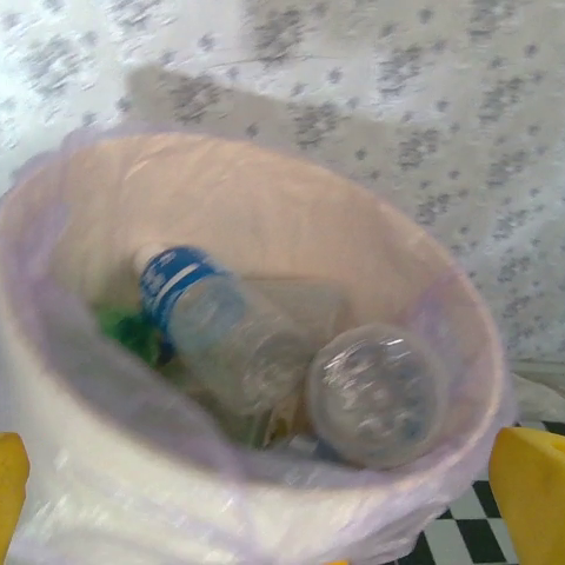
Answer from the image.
> When the gripper slides sideways to push the white cap near [147, 252], which side of the gripper trails, right or left, from the camera's view?
Right.
> Bucketing x into two bins where bin 0 is the left half, which does the white cap near [147, 252] fall in, column 1 or column 0?
Column 0.
